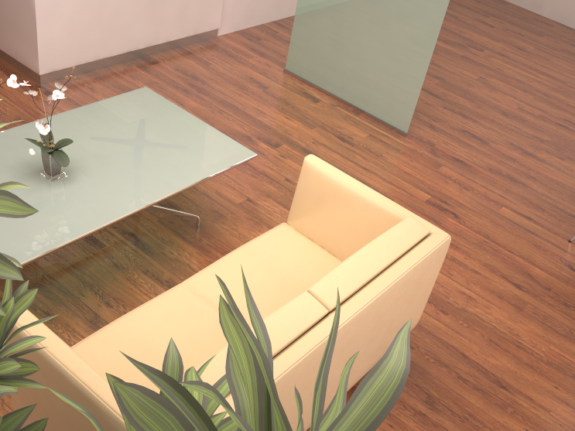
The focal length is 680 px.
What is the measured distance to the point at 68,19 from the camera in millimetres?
5129

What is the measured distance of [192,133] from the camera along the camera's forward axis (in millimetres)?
3970

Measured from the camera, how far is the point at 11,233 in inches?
119

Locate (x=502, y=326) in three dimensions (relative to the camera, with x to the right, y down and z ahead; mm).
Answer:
(1259, 652, 3937)

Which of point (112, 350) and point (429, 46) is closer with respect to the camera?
point (112, 350)

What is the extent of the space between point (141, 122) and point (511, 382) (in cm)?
251

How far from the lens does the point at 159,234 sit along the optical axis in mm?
4076

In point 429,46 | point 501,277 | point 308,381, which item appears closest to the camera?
point 308,381

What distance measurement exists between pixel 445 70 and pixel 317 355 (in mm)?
5016

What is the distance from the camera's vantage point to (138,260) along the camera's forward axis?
3.86 meters

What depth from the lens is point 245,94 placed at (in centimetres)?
570

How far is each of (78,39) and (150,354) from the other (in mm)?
3300

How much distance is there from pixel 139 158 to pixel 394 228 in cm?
145

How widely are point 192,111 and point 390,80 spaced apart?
1.59 metres

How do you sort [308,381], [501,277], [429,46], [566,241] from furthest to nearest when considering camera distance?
[429,46]
[566,241]
[501,277]
[308,381]

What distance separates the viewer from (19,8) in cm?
500

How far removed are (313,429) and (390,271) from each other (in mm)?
2065

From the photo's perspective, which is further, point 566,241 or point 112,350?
point 566,241

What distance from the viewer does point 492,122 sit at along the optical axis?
20.1 feet

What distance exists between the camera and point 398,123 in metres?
5.62

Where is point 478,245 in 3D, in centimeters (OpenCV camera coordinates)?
(128, 20, 455)

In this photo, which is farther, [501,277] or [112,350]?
[501,277]

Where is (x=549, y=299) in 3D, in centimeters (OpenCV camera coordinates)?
(164, 53, 421)
